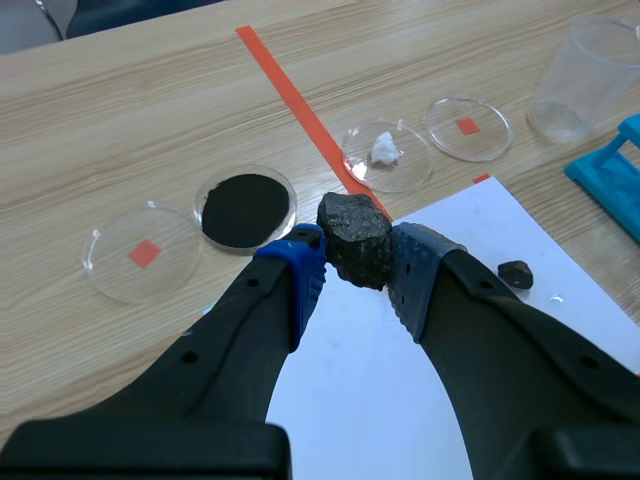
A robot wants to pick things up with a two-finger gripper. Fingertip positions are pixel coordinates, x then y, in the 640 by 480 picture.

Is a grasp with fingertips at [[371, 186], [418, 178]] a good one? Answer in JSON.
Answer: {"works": false, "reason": "misses"}

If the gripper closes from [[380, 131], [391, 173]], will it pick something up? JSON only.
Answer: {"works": true}

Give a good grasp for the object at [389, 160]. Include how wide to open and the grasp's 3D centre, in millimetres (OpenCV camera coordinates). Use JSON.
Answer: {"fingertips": [[358, 157], [403, 148]], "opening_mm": 48, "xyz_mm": [56, -92, 386]}

